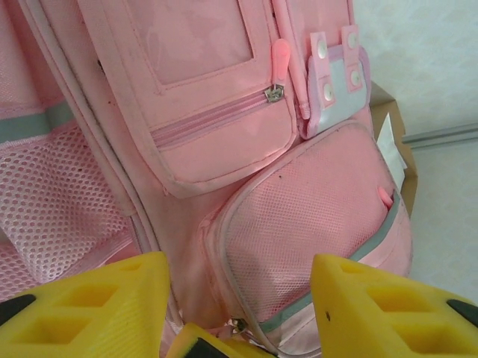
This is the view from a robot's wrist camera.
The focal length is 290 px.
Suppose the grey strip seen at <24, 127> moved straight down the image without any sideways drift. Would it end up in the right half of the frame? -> no
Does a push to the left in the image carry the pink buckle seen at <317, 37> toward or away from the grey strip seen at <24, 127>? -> toward
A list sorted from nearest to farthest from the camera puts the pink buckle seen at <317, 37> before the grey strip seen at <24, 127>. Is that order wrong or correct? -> wrong
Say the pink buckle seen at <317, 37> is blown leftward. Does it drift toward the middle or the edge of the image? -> the middle
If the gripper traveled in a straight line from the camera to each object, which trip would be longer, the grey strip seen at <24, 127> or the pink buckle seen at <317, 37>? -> the pink buckle
